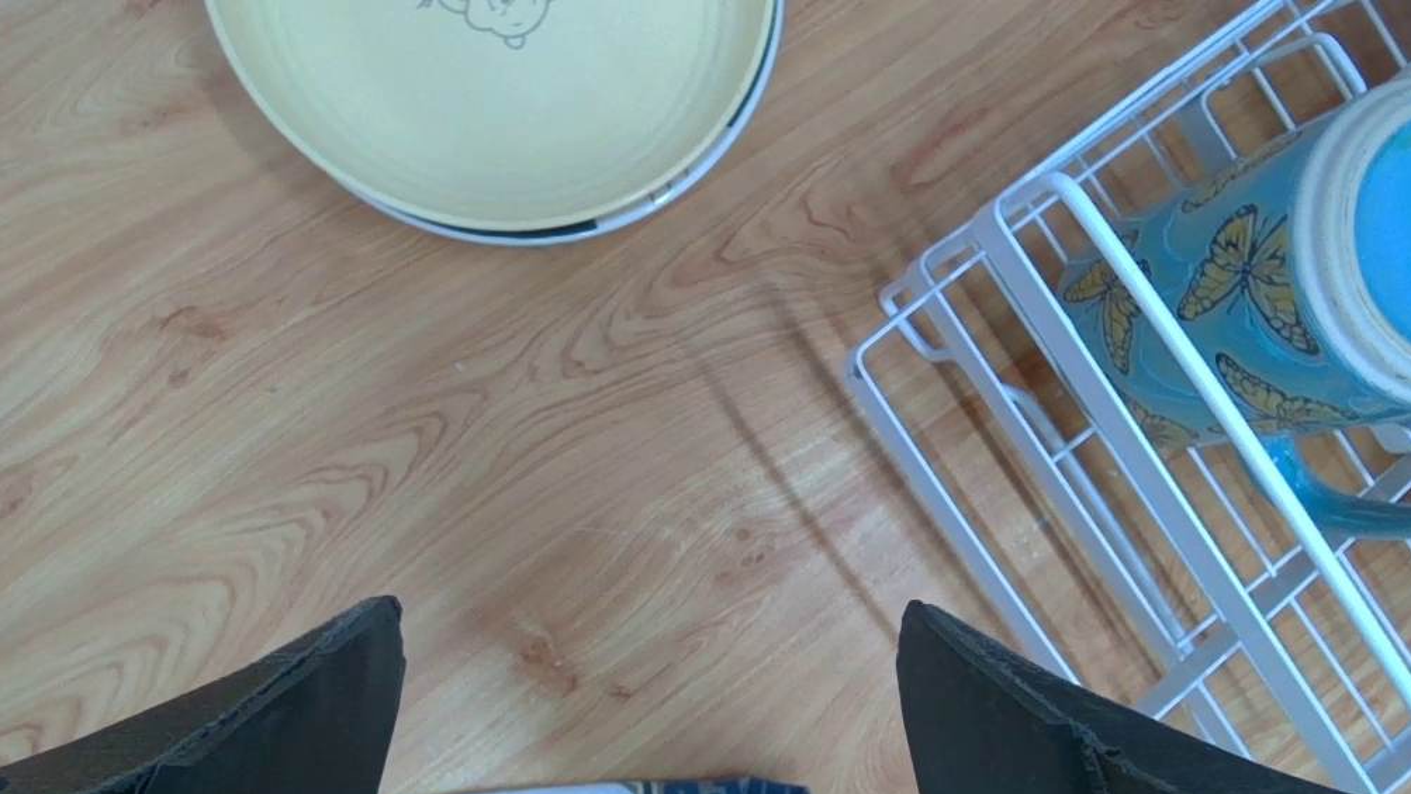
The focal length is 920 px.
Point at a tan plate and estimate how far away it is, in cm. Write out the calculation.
Position in the image: (501, 114)
Opposite edges: (267, 115), (730, 115)
Span in pixels = 730 - 267 = 463 px
Actual span ≈ 16.1 cm
Depth = focal length × actual span / span in pixels = 920 × 16.1 / 463 = 32.0 cm
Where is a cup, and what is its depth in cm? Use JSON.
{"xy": [1338, 262], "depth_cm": 21.7}
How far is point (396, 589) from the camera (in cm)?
34.7
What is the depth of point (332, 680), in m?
0.12
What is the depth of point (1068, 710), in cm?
9.7
